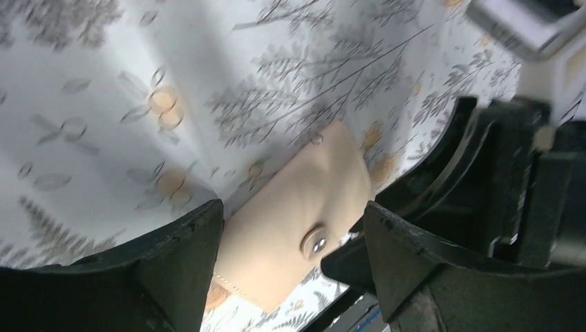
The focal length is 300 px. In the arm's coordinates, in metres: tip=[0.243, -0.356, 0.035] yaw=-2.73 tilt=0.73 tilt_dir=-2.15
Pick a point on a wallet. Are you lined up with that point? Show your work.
Wallet: pixel (287, 227)
Spot straight below the gripper: (266, 187)
Offset right in the picture ≈ 0.014 m
Offset up in the picture ≈ -0.036 m
Picture right, in the arm's axes = (cos(yaw), sin(yaw)) = (cos(-2.73), sin(-2.73)) = (-0.916, -0.400)
Picture up, in the arm's axes = (-sin(yaw), cos(yaw)) = (0.400, -0.916)
Move = offset right × picture right + offset up × picture up = 0.014 × (-0.916, -0.400) + (-0.036) × (0.400, -0.916) = (-0.027, 0.027) m
Target = tip + move = (0.243, -0.356) + (-0.027, 0.027) = (0.216, -0.329) m
Length of the move = √((-0.027)² + 0.027²) = 0.038 m
Lined up (within 0.02 m)? 0.038 ≥ 0.02, so no
